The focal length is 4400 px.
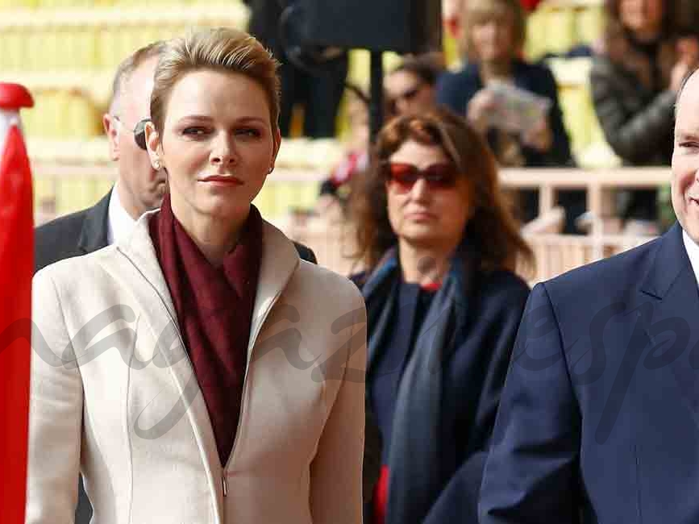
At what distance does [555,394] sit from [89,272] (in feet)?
2.52

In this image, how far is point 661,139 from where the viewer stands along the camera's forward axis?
59.1 ft

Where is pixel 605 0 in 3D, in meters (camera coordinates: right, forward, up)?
(1.07, 18.47, 1.10)

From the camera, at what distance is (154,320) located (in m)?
6.85

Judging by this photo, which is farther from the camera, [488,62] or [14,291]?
[488,62]

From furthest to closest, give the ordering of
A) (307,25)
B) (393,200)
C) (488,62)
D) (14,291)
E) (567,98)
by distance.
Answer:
(567,98) > (488,62) > (307,25) > (393,200) > (14,291)

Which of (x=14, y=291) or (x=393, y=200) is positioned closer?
(x=14, y=291)

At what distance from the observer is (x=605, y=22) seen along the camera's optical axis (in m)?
18.4

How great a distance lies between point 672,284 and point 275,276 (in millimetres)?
636

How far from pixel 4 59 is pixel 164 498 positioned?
2996cm

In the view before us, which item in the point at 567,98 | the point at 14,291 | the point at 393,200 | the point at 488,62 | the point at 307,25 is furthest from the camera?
the point at 567,98

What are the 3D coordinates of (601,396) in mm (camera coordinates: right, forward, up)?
(393, 6845, -209)

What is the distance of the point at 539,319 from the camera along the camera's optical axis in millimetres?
7015

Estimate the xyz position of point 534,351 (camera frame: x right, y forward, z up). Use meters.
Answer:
(0.29, 6.93, -0.14)

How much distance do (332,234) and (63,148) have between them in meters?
13.5

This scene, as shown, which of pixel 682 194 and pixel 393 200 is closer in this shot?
pixel 682 194

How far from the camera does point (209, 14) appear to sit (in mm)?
30762

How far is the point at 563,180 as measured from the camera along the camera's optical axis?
1811 centimetres

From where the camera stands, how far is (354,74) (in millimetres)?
25771

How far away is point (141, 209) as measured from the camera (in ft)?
28.6

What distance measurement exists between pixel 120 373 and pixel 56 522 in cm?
25

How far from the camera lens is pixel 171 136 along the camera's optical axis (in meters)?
6.98

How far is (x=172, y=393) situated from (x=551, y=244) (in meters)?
11.0
